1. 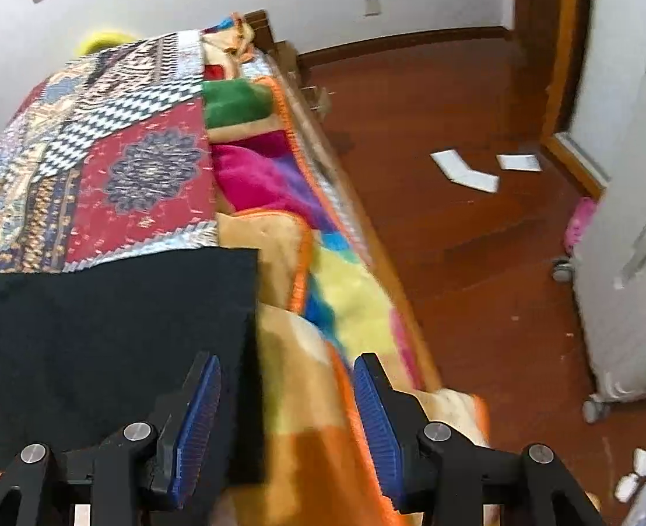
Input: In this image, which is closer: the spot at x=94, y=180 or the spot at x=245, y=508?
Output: The spot at x=245, y=508 is in front.
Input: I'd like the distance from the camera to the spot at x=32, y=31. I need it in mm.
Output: Looks like 938 millimetres.
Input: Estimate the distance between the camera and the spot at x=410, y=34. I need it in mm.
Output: It's roughly 1586 millimetres from the lens.
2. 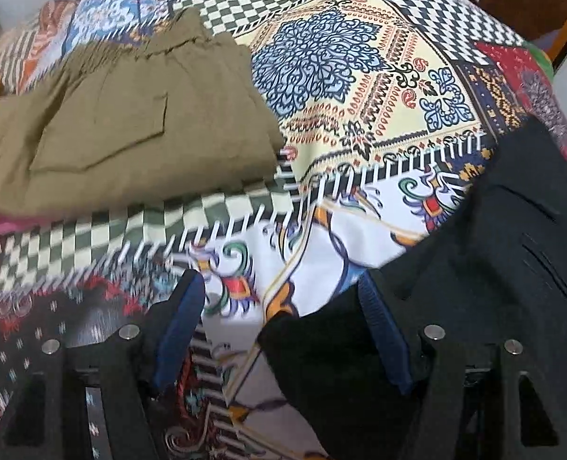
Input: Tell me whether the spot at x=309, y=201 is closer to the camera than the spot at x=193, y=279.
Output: Nope
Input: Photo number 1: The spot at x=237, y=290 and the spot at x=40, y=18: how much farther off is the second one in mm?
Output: It's 703 millimetres deeper.
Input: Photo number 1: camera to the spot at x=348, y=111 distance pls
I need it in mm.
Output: Depth: 1259 millimetres.
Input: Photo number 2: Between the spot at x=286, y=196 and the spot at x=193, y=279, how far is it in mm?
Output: 91 millimetres or so.
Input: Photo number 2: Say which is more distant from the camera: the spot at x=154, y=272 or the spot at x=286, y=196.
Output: Farther: the spot at x=286, y=196
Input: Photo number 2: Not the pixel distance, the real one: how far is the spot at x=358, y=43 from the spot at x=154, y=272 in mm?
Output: Just about 224 millimetres.
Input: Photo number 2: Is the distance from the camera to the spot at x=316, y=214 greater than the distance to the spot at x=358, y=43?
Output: Nope
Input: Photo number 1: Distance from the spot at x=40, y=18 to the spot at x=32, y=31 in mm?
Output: Best guess: 70 millimetres.
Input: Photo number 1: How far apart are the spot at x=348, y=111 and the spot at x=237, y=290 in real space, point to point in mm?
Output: Roughly 1206 millimetres.
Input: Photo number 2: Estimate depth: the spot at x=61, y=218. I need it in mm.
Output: Depth: 161 millimetres.
